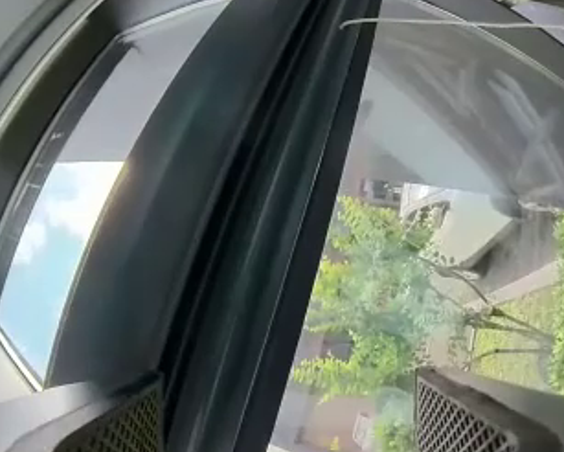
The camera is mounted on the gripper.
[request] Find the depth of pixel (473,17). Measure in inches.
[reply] Roughly 12.5 in from the viewpoint.
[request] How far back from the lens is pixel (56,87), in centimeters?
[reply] Pixel (56,87) sits about 54.3 cm away.
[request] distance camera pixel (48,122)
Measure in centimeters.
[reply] Close to 54.2 cm.
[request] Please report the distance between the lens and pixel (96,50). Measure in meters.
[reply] It's 0.605 m away.
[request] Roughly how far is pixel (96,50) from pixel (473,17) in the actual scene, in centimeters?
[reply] Looks like 84.8 cm.
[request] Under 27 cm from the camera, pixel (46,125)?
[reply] Nope.
